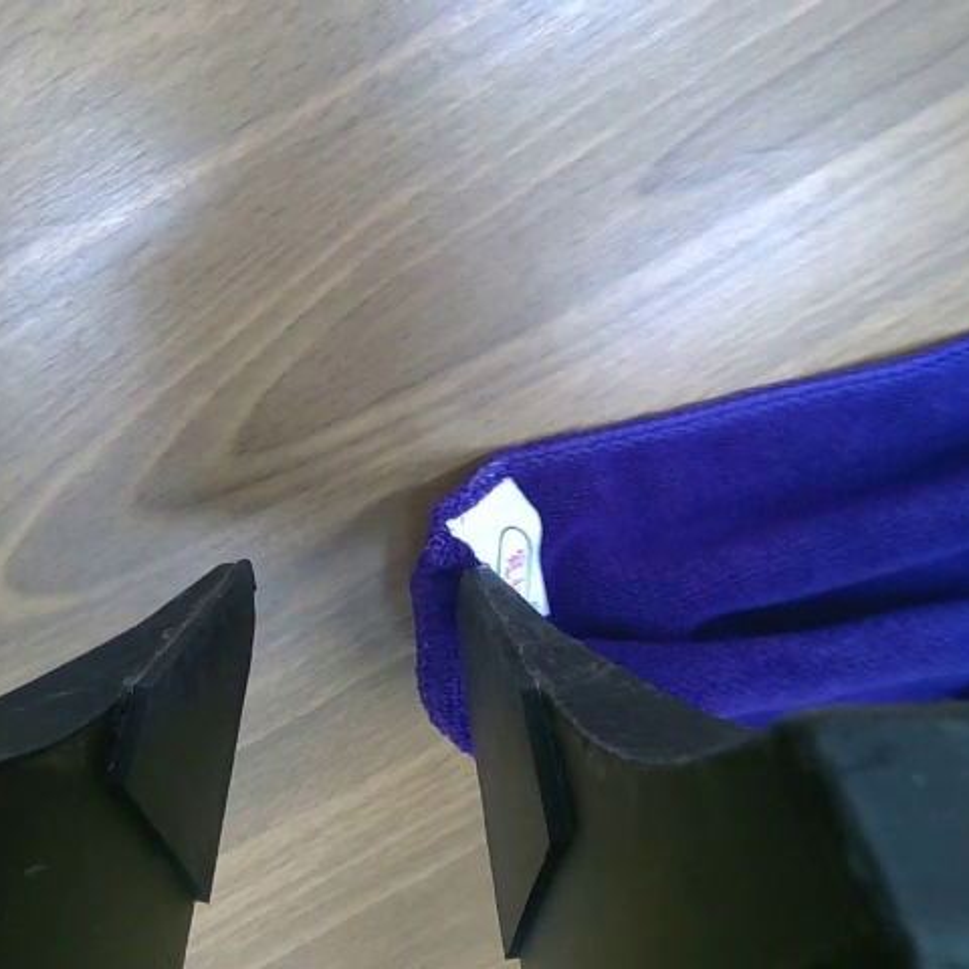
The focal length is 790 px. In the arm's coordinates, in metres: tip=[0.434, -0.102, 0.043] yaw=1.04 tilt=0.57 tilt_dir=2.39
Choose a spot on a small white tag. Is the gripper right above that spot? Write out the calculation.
Small white tag: pixel (503, 525)
Where the gripper would land: (342, 532)
Error right in the image: about 0.034 m
Error up in the image: about 0.001 m
Image right, in the arm's axes = (cos(yaw), sin(yaw)) = (cos(1.04), sin(1.04)) = (0.506, 0.862)
Image up, in the arm's axes = (-sin(yaw), cos(yaw)) = (-0.862, 0.506)
Move = error right * image right + error up * image up = 0.034 * (0.506, 0.862) + 0.001 * (-0.862, 0.506) = (0.016, 0.030) m
Target = tip + move = (0.434, -0.102) + (0.016, 0.030) = (0.450, -0.072) m
Length of the move = sqrt(0.016^2 + 0.030^2) = 0.034 m
Lined up (within 0.02 m)? 0.034 >= 0.02, so no
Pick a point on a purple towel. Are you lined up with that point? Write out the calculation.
Purple towel: pixel (794, 546)
Where the gripper would land: (342, 532)
Error right in the image: about 0.103 m
Error up in the image: about -0.007 m
Image right, in the arm's axes = (cos(yaw), sin(yaw)) = (cos(1.04), sin(1.04)) = (0.506, 0.862)
Image up, in the arm's axes = (-sin(yaw), cos(yaw)) = (-0.862, 0.506)
Move = error right * image right + error up * image up = 0.103 * (0.506, 0.862) + (-0.007) * (-0.862, 0.506) = (0.058, 0.085) m
Target = tip + move = (0.434, -0.102) + (0.058, 0.085) = (0.492, -0.017) m
Length of the move = sqrt(0.058^2 + 0.085^2) = 0.103 m
Lined up (within 0.02 m)? 0.103 >= 0.02, so no
